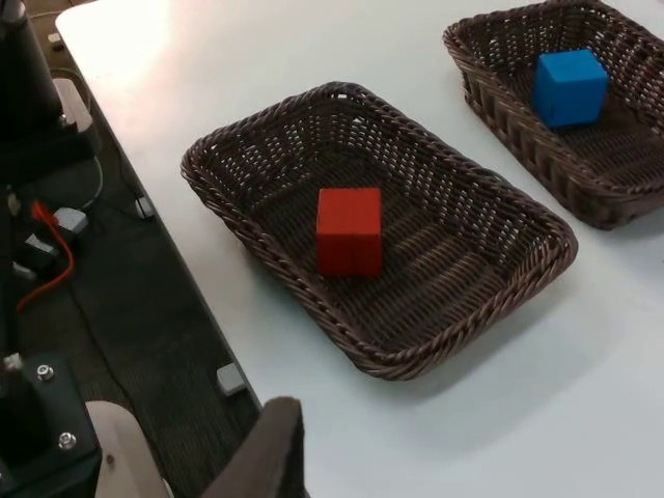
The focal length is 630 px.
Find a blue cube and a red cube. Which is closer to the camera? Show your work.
Blue cube: at (571, 86), depth ≈ 58.4 cm
Red cube: at (351, 230), depth ≈ 46.6 cm
Comparison: 46.6 < 58.4
Answer: red cube
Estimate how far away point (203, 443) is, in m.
1.227
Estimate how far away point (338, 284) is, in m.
0.500
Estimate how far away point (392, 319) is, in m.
0.475
